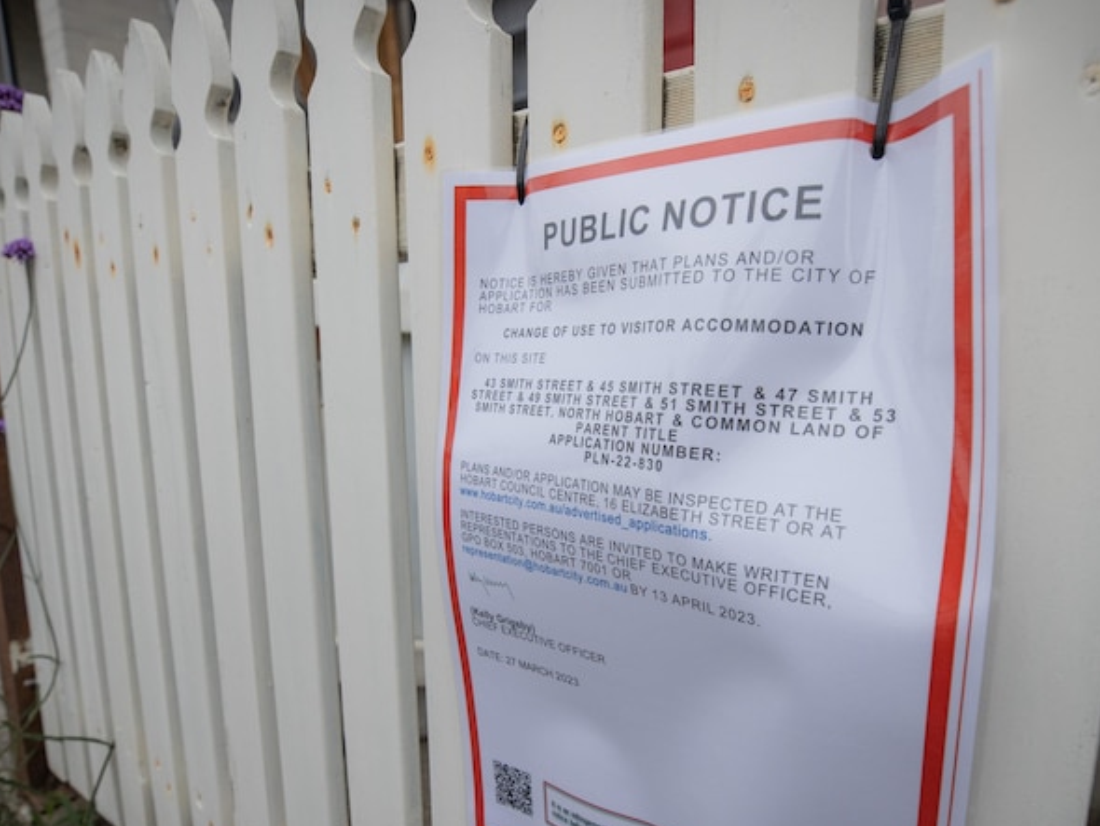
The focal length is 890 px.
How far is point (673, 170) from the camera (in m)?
0.462
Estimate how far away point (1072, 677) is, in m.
0.415
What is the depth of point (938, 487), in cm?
41.4
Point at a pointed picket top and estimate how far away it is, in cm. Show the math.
Location: (148, 90)
Edge pixels: (140, 19), (155, 151)
Span in pixels = √((155 - 140)² + (151 - 19)²) = 133 px
Actual span ≈ 11.5 cm
Depth = focal length · actual span / span in pixels = 890 · 11.5 / 133 = 77.0 cm
